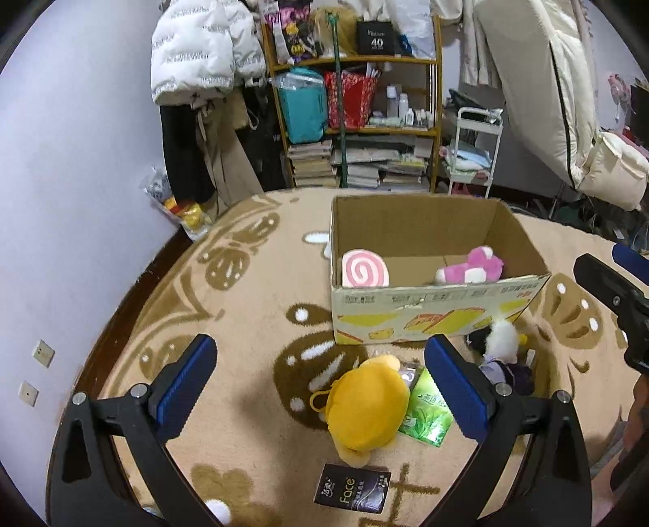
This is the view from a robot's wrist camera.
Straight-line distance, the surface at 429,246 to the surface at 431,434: 26 cm.
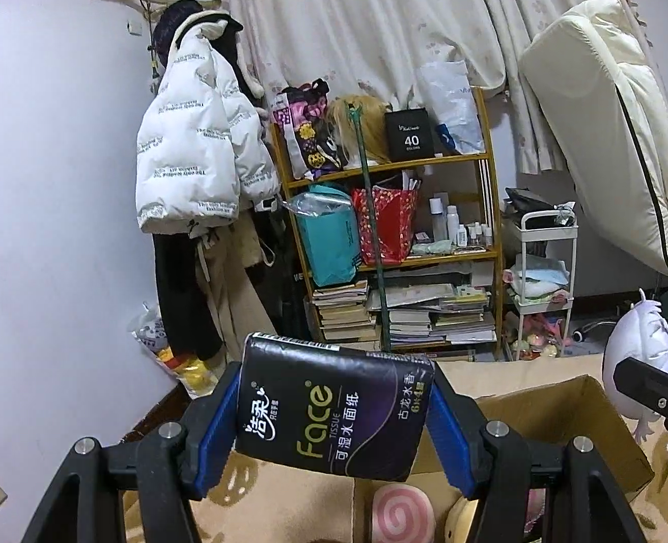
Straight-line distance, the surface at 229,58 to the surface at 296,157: 50 cm.
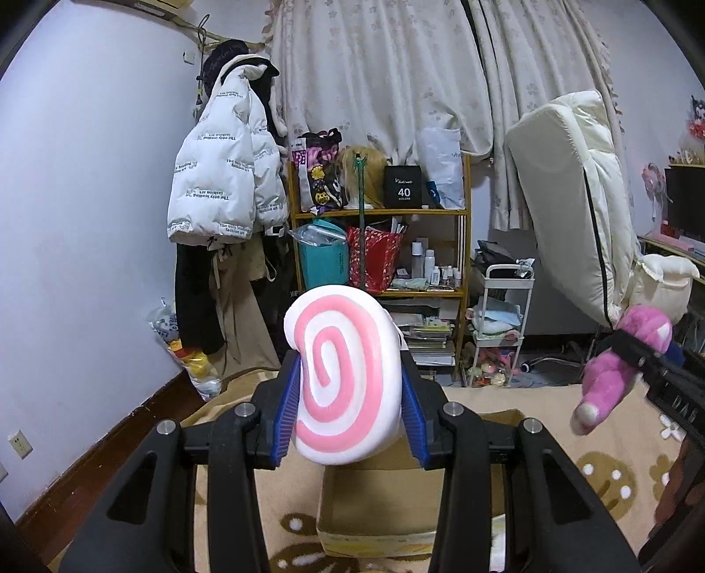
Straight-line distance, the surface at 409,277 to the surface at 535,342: 86 cm.
